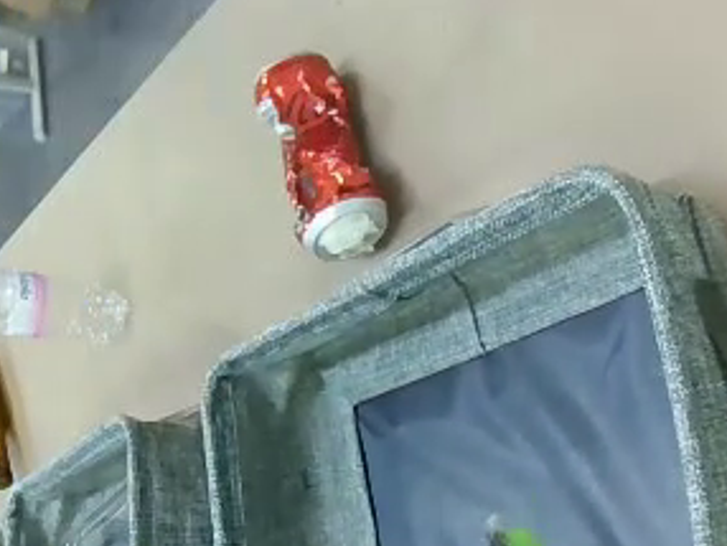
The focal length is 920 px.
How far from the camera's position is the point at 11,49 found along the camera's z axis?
10.254 feet

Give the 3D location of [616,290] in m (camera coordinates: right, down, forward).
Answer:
(0.113, 0.007, 0.399)

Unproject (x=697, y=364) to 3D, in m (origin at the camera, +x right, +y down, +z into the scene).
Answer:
(0.121, 0.031, 0.315)

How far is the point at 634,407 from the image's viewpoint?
387 millimetres

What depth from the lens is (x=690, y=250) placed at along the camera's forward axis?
1.134 ft

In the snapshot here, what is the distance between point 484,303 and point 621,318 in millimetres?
77

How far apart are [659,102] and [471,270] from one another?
0.116 meters

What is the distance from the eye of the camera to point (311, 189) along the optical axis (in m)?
0.523

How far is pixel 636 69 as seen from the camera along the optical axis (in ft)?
1.339

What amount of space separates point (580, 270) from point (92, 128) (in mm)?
2502

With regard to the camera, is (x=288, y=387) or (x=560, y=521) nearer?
(x=560, y=521)

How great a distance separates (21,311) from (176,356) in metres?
0.140

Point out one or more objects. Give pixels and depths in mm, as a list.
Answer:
- Can basket (702, 402): 307 mm
- red crushed can (316, 153): 529 mm

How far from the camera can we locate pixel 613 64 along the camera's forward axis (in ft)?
1.375

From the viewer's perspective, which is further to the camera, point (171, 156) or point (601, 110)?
point (171, 156)

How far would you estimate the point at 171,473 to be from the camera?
1.814ft

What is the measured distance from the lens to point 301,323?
0.450m

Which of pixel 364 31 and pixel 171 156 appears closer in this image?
pixel 364 31
